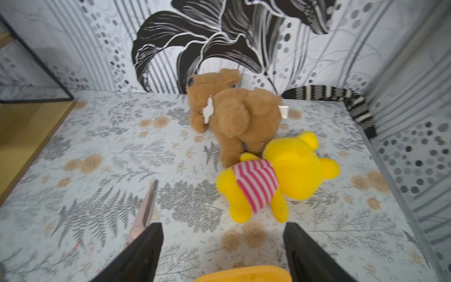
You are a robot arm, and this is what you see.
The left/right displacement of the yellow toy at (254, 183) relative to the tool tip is 4.4 centimeters right.
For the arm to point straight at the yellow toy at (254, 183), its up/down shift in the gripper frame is 6.8 centimeters down.
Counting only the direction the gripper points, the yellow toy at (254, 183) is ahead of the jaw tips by 12.0 centimeters.
